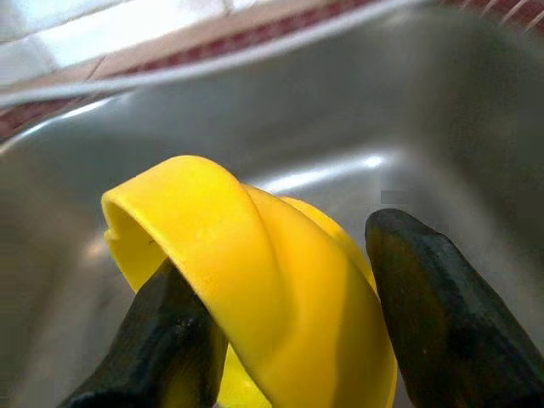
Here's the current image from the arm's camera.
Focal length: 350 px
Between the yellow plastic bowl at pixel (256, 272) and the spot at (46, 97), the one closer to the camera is the yellow plastic bowl at pixel (256, 272).
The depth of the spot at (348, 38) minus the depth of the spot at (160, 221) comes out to 0.175 m.
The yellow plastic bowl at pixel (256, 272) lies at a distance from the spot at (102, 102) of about 0.255 m.
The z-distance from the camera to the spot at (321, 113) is 0.285 m.
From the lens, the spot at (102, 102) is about 0.267 m away.
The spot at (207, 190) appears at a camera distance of 0.072 m.
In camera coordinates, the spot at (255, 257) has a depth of 0.067 m.
